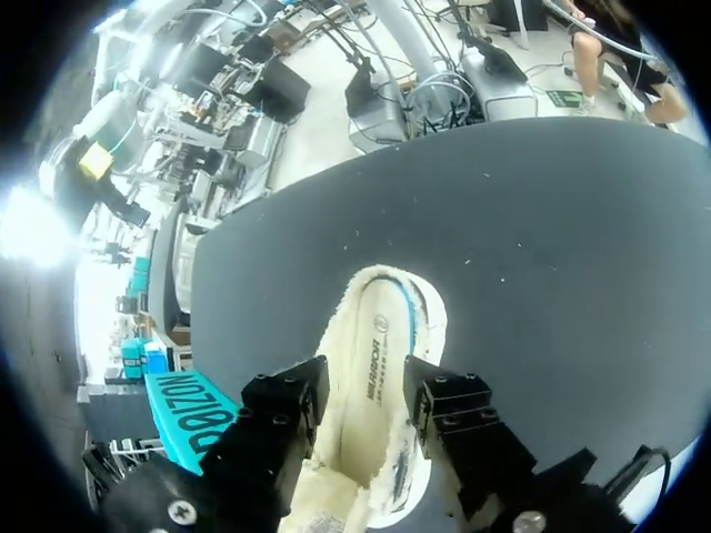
What depth does the camera see point (368, 274) at? Roughly is fine. 162 mm
Range to the insole located at (379, 368)? Roughly is fine. 145 mm
Is point (453, 138) more remote from the camera than point (554, 290)? Yes or no? Yes
Straight-line distance, point (269, 349) to point (453, 138)? Roughly is fine. 331 mm
How far does point (314, 80) lie from the point of view of this shot? Roughly is fine. 1645 mm
Tell me if point (170, 223) is nearer to the camera than 400 mm. Yes or no? No
Can you tell how far point (473, 138) is from the camera? Roughly is fine. 178 mm
